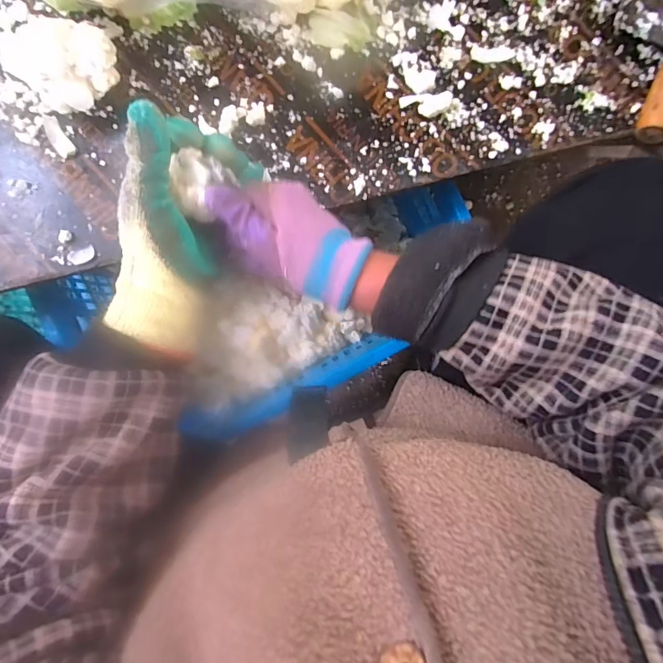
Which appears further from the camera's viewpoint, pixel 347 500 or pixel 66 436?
pixel 66 436

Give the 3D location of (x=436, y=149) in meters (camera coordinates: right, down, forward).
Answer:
(0.112, -0.196, 0.427)

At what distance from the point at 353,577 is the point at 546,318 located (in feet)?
0.658

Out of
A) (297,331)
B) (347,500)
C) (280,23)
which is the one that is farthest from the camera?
(297,331)

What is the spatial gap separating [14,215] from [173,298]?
0.245 meters

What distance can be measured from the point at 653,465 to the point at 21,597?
36.2 cm

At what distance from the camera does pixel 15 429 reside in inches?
10.81

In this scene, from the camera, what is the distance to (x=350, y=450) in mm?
238

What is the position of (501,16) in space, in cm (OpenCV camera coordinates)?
(18.7, -34.9, 43.3)

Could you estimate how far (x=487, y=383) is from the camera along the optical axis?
31.0cm

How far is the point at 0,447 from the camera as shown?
0.274 metres

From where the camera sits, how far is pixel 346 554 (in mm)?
203

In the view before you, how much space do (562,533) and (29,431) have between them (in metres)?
0.310

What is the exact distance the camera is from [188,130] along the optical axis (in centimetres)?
31.1

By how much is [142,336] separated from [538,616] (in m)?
0.268

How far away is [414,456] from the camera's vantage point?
0.237 m

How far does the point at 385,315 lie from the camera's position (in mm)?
302

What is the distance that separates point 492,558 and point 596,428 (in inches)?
5.04

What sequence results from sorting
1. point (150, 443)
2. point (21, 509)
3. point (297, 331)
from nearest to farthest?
point (21, 509)
point (150, 443)
point (297, 331)

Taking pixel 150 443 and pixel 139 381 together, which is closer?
pixel 139 381

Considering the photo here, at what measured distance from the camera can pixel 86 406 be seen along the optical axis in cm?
26.8

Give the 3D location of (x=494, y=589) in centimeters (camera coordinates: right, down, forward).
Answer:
(6.6, 10.3, 17.6)
